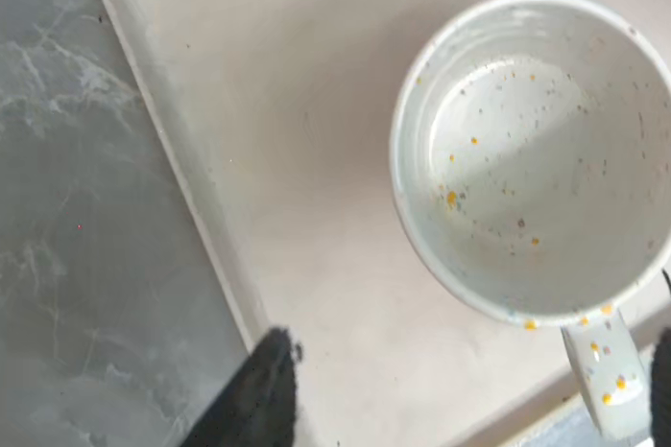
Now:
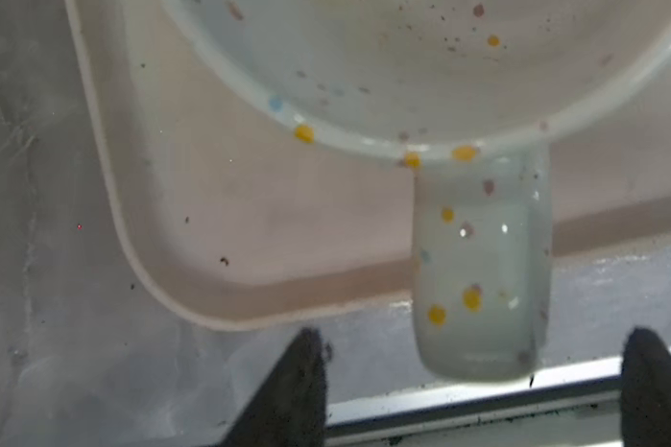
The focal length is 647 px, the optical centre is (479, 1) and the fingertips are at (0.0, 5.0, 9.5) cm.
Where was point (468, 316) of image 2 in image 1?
[619, 395]
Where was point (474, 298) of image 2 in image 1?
[622, 383]
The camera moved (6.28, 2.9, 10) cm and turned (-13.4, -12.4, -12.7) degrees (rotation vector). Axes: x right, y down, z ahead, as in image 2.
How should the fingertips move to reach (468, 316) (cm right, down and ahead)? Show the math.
Match in image 1: (619, 395)
Lens distortion: small
Without the rotation = (619, 395) rotated by (13.4, 12.4, 12.7) degrees = (678, 260)
Shift in x = 678 − 468 = 210 px
Pixels from centre = 678 − 479 = 199 px
Depth = (focal length × move right − pixels from centre × move ahead) / shift = (647 × 6.28 − 199 × 10) / 210 = (4063.16 − 1990) / 210 = 2073.16 / 210 = 9.9 cm
Right of the camera ≈ -0.2 cm
Down from the camera ≈ 4.5 cm
From the fingertips = (right, down, depth) − fingertips = (-0.2, 4.5, 9.9) − (0.0, 5.0, 9.5) = (-0.2, -0.5, 0.4) cm
Between the fingers? maybe
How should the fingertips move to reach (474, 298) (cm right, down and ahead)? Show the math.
Match in image 1: (622, 383)
Lens distortion: small
Without the rotation = (622, 383) rotated by (13.4, 12.4, 12.7) degrees = (684, 251)
Shift in x = 684 − 474 = 210 px
Pixels from centre = 684 − 479 = 205 px
Depth = (focal length × move right − pixels from centre × move ahead) / shift = (647 × 6.28 − 205 × 10) / 210 = (4063.16 − 2050) / 210 = 2013.16 / 210 = 9.6 cm
Right of the camera ≈ -0.1 cm
Down from the camera ≈ 4.1 cm
From the fingertips = (right, down, depth) − fingertips = (-0.1, 4.1, 9.6) − (0.0, 5.0, 9.5) = (-0.1, -0.9, 0.1) cm
Between the fingers? yes
